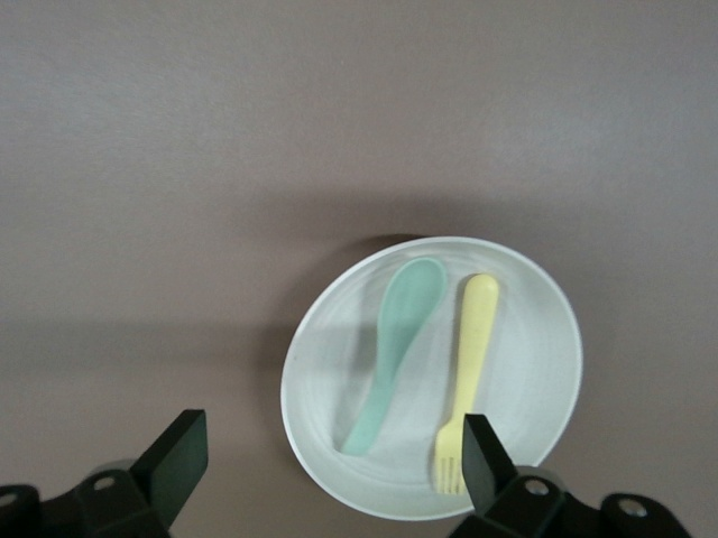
**Question:** Tell me the distance between the camera and pixel (688, 39). No need to be exact. Tell me briefly.
**Answer:** Around 279 mm.

**Question:** What's the range from the camera to the plate at (432, 376)? No need to be exact. Tell me briefly.
**Answer:** Approximately 302 mm.

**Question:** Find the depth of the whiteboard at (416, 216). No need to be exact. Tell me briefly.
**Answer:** I can't find the whiteboard in this picture.

